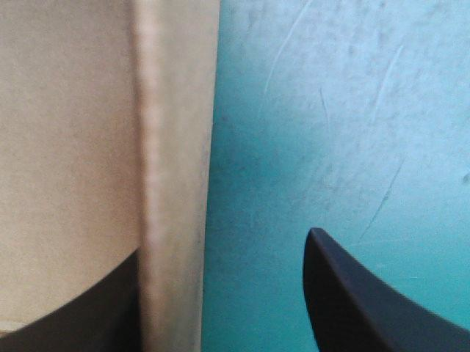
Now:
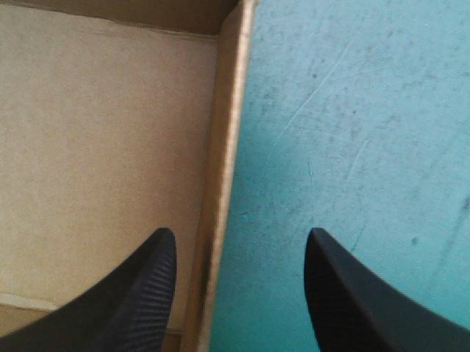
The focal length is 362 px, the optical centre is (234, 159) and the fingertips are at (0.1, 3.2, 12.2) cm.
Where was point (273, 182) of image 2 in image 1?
[275, 123]
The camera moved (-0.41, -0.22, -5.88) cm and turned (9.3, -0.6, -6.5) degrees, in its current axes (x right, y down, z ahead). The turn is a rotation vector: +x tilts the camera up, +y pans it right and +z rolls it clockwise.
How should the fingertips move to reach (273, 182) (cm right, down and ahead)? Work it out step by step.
In image 1: (275, 123)
Lens distortion: small
With the camera's turn undone = (275, 123) rotated by (-9.3, 0.6, 6.5) degrees = (279, 187)
Disparity in x = 279 - 273 = 6 px, too small to triangulate
Depth ≈ 21.5 cm
Right of the camera = (x - centre x) · depth / focal length = (273 - 234) · 21.5 / 362 = 2.3 cm
Down from the camera = (y - centre y) · depth / focal length = (182 - 159) · 21.5 / 362 = 1.4 cm
Offset = (right, down, depth) - fingertips = (2.3, 1.4, 21.5) - (0.1, 3.2, 12.2) = (2.2, -1.8, 9.3) cm
Between the fingers? no
